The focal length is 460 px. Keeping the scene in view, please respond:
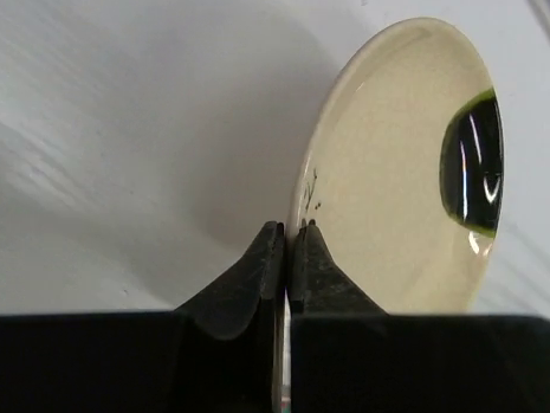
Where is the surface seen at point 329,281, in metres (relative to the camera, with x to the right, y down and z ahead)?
(0.011, 0.015, 0.096)

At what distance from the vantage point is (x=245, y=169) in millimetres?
224

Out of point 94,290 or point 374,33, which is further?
point 374,33

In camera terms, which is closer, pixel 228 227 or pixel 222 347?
pixel 222 347

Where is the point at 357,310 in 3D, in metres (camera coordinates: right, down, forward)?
(0.014, 0.018, 0.081)

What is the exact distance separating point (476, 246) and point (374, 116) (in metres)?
0.101

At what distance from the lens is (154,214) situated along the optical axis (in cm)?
20.2

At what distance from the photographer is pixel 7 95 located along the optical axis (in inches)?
6.76

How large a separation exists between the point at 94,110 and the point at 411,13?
202 millimetres

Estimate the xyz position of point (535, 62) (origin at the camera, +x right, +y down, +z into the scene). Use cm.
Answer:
(21.9, -12.1, 36.5)

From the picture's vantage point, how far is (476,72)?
0.683 ft

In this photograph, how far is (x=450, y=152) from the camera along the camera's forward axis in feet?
0.685

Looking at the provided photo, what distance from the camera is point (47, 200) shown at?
0.181m

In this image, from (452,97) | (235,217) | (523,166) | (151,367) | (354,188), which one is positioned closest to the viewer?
(151,367)

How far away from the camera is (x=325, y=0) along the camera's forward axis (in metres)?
0.245

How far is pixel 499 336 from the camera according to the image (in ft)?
0.105

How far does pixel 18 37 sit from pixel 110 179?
6.1 centimetres

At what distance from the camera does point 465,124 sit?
21.2 cm

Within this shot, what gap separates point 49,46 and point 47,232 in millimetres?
70

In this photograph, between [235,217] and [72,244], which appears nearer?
[72,244]

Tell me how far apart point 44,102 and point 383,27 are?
0.623ft

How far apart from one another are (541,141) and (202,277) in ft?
1.039

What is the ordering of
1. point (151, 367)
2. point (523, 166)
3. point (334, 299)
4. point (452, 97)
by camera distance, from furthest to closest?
point (523, 166) > point (452, 97) > point (334, 299) > point (151, 367)
